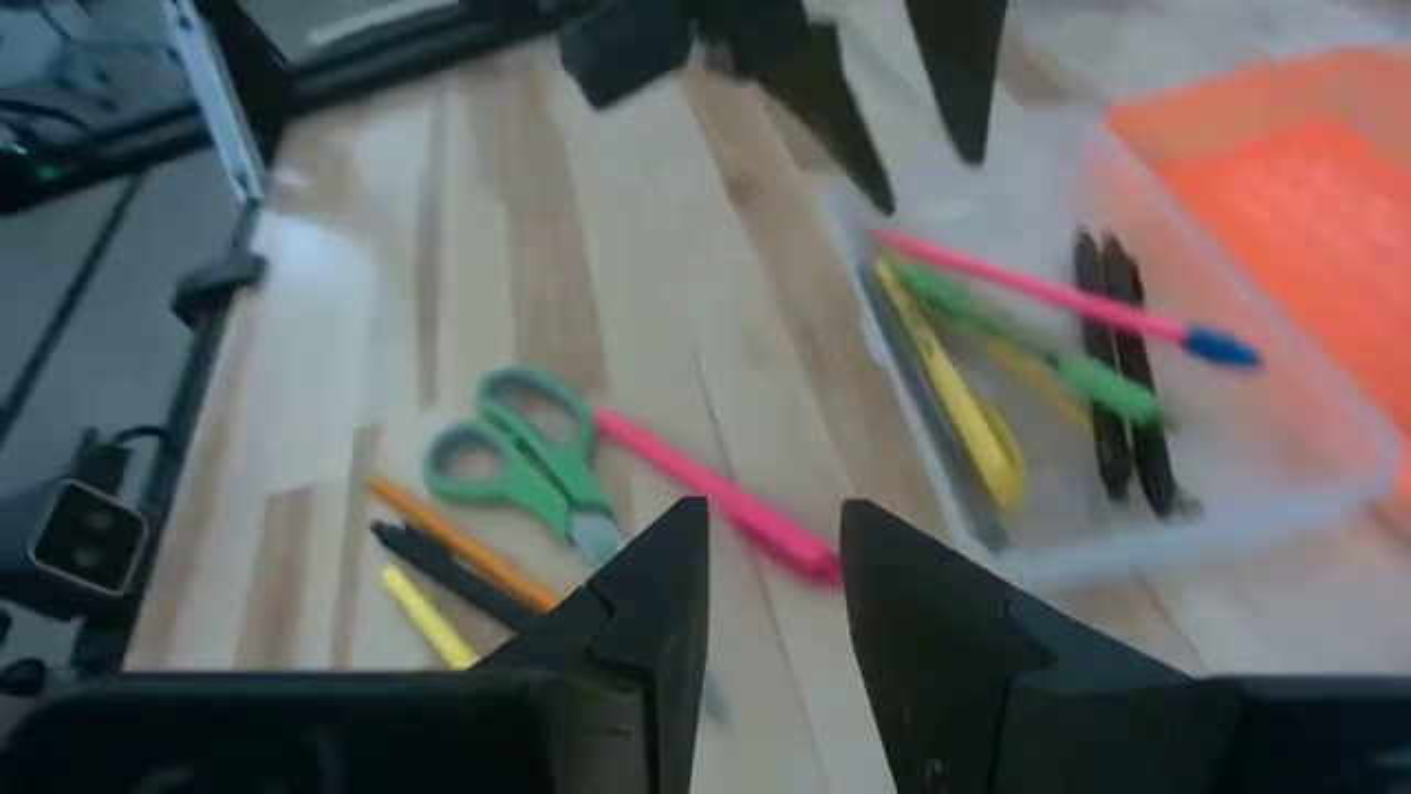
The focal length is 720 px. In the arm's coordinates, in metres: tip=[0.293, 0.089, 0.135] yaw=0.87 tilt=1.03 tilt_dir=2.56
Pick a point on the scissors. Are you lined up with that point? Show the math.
Scissors: at (541, 481)
Where the gripper would land, going straight down: (834, 754)
Error right in the picture ≈ -0.113 m
Error up in the picture ≈ 0.110 m
Picture right, in the arm's axes = (cos(yaw), sin(yaw)) = (cos(0.87), sin(0.87)) = (0.645, 0.764)
Picture up, in the arm's axes = (-sin(yaw), cos(yaw)) = (-0.764, 0.645)
Move = error right × picture right + error up × picture up = -0.113 × (0.645, 0.764) + 0.110 × (-0.764, 0.645) = (-0.157, -0.015) m
New position = tip + move = (0.293, 0.089) + (-0.157, -0.015) = (0.136, 0.074) m
Length of the move = √((-0.157)² + (-0.015)²) = 0.158 m
Lined up (within 0.02 m)? 0.158 ≥ 0.02, so no
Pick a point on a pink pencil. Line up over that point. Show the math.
Pink pencil: at (1207, 342)
Where the gripper would land, going straight down: (834, 754)
Error right in the picture ≈ 0.146 m
Error up in the picture ≈ 0.123 m
Picture right, in the arm's axes = (cos(yaw), sin(yaw)) = (cos(0.87), sin(0.87)) = (0.645, 0.764)
Picture up, in the arm's axes = (-sin(yaw), cos(yaw)) = (-0.764, 0.645)
Move = error right × picture right + error up × picture up = 0.146 × (0.645, 0.764) + 0.123 × (-0.764, 0.645) = (0.000, 0.191) m
New position = tip + move = (0.293, 0.089) + (0.000, 0.191) = (0.293, 0.280) m
Length of the move = √(0.000² + 0.191²) = 0.191 m
Already lined up (within 0.02 m)? 0.191 ≥ 0.02, so no
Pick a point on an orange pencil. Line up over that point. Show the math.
Orange pencil: at (389, 492)
Where the gripper would land, going straight down: (834, 754)
Error right in the picture ≈ -0.189 m
Error up in the picture ≈ 0.115 m
Picture right, in the arm's axes = (cos(yaw), sin(yaw)) = (cos(0.87), sin(0.87)) = (0.645, 0.764)
Picture up, in the arm's axes = (-sin(yaw), cos(yaw)) = (-0.764, 0.645)
Move = error right × picture right + error up × picture up = -0.189 × (0.645, 0.764) + 0.115 × (-0.764, 0.645) = (-0.210, -0.070) m
New position = tip + move = (0.293, 0.089) + (-0.210, -0.070) = (0.083, 0.019) m
Length of the move = √((-0.210)² + (-0.070)²) = 0.221 m
Already lined up (within 0.02 m)? 0.221 ≥ 0.02, so no
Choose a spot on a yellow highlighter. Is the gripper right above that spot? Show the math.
Yellow highlighter: at (986, 440)
Where the gripper would land, going straight down: (834, 754)
Error right in the picture ≈ 0.067 m
Error up in the picture ≈ 0.102 m
Picture right, in the arm's axes = (cos(yaw), sin(yaw)) = (cos(0.87), sin(0.87)) = (0.645, 0.764)
Picture up, in the arm's axes = (-sin(yaw), cos(yaw)) = (-0.764, 0.645)
Move = error right × picture right + error up × picture up = 0.067 × (0.645, 0.764) + 0.102 × (-0.764, 0.645) = (-0.035, 0.117) m
New position = tip + move = (0.293, 0.089) + (-0.035, 0.117) = (0.258, 0.206) m
Length of the move = √((-0.035)² + 0.117²) = 0.122 m
Lined up (within 0.02 m)? 0.122 ≥ 0.02, so no
